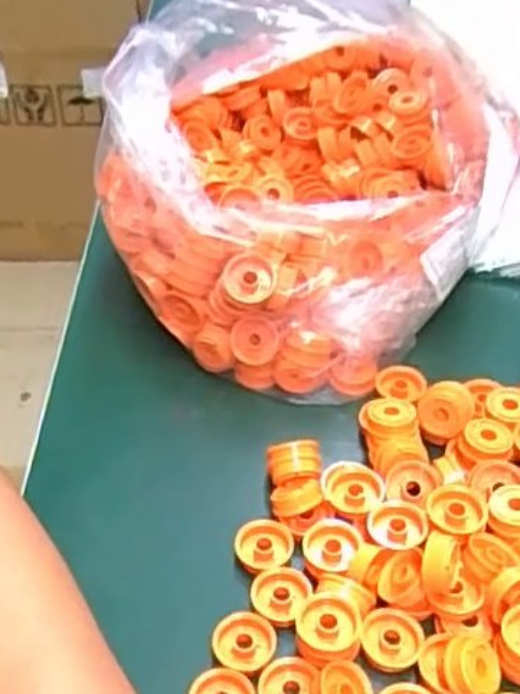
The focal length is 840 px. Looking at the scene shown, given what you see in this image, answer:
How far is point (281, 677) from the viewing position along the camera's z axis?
330 millimetres

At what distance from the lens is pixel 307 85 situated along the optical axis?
56.4 centimetres

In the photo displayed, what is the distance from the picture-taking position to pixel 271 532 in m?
0.381

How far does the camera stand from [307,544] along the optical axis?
369 mm

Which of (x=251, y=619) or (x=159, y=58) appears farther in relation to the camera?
(x=159, y=58)

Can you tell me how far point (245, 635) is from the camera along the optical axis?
0.343 metres

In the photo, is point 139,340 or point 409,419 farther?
point 139,340

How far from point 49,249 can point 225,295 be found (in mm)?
1439

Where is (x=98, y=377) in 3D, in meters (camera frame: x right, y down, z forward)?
(-0.096, 0.019, 0.500)

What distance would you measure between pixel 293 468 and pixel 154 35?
0.772 ft

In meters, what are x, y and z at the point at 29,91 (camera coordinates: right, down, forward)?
(-0.442, -0.488, 1.636)

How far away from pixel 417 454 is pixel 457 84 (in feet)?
0.762

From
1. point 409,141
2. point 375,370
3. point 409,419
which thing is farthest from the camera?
point 409,141

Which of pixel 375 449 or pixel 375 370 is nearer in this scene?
pixel 375 449

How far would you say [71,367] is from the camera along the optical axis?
519 millimetres

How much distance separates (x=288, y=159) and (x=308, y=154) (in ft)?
0.044

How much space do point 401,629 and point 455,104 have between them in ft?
1.035

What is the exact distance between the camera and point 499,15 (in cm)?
71.0

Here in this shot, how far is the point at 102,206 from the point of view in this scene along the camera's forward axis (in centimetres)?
47.4

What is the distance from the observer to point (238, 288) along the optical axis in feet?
1.409

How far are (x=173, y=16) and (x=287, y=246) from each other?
5.03 inches

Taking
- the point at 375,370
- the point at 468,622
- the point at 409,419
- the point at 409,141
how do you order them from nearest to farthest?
1. the point at 468,622
2. the point at 409,419
3. the point at 375,370
4. the point at 409,141

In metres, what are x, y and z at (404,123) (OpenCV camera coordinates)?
(0.087, -0.136, 0.531)
